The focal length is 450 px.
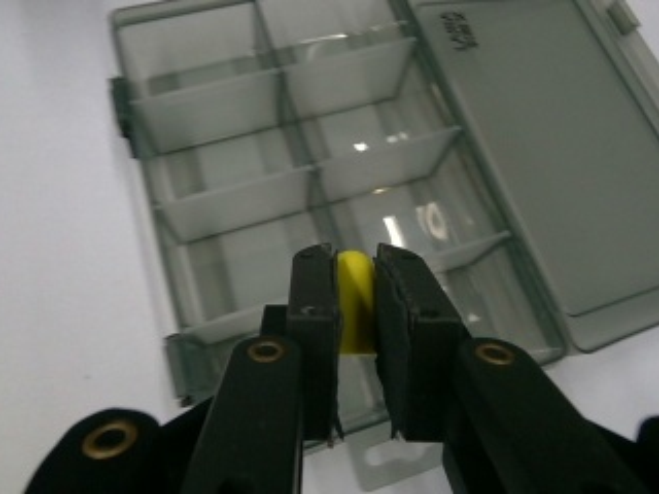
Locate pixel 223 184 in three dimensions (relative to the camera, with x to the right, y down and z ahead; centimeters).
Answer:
(-5.2, -3.1, 21.5)

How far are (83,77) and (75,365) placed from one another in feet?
0.488

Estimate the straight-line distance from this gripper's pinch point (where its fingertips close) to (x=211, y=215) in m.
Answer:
0.091

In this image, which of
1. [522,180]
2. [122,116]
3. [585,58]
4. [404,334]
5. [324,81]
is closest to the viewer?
[404,334]

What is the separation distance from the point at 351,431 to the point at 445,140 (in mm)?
122

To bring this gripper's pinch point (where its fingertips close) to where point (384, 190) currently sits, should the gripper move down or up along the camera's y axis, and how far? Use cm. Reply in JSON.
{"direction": "up", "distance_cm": 3.4}

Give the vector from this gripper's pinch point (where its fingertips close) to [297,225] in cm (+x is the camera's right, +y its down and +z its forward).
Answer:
(-1.9, -1.7, 9.8)

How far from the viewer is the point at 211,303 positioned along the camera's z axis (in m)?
0.197

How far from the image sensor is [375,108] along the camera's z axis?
23.6 cm

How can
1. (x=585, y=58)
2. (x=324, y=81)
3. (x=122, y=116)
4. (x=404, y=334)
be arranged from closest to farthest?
1. (x=404, y=334)
2. (x=122, y=116)
3. (x=324, y=81)
4. (x=585, y=58)

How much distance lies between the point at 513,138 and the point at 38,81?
0.817ft

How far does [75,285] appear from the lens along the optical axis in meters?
0.195

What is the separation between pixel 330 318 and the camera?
0.072 metres

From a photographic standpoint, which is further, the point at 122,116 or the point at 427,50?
the point at 427,50

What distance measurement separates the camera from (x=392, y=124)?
234mm

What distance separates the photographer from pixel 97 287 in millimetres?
196

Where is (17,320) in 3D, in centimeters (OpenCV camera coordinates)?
(-13.6, 3.2, 18.8)

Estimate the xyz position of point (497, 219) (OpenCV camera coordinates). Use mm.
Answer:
(67, -11, 183)

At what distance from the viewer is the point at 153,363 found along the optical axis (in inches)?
7.39

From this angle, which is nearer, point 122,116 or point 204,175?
point 122,116

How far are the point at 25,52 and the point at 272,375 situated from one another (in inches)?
10.24

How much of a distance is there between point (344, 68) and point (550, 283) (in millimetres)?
132

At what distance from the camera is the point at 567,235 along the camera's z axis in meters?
0.219

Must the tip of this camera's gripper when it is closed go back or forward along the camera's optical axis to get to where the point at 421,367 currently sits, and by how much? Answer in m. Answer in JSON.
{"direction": "back", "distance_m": 0.041}

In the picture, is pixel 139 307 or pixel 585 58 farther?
pixel 585 58

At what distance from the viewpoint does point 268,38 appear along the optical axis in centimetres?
20.0

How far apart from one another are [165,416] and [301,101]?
15.3 centimetres
